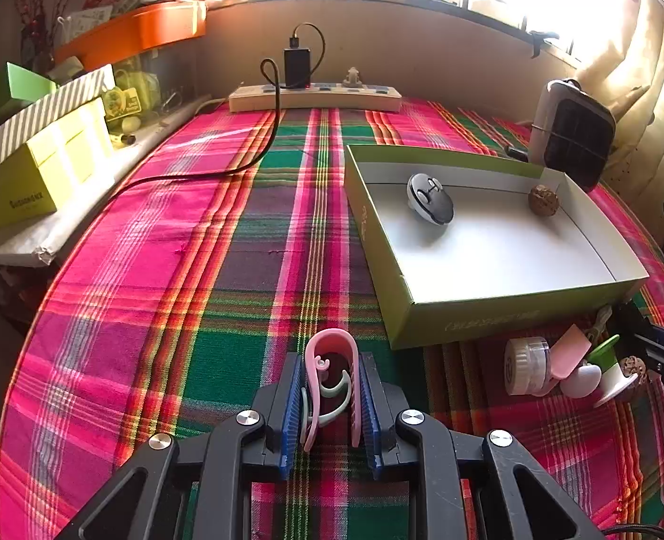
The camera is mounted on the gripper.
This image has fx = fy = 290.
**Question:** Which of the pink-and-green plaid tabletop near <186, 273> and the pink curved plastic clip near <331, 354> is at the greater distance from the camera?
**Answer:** The pink-and-green plaid tabletop is further away.

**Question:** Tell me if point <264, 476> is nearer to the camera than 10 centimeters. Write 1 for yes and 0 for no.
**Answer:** 1

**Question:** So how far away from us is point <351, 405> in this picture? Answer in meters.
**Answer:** The camera is 0.110 meters from point <351, 405>.

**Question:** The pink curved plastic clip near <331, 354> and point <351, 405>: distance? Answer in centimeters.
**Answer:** Roughly 2.5 centimeters in a straight line.

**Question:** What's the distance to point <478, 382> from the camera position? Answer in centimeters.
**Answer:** Around 12.1 centimeters.

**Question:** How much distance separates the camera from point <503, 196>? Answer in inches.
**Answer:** 9.1 inches or so.

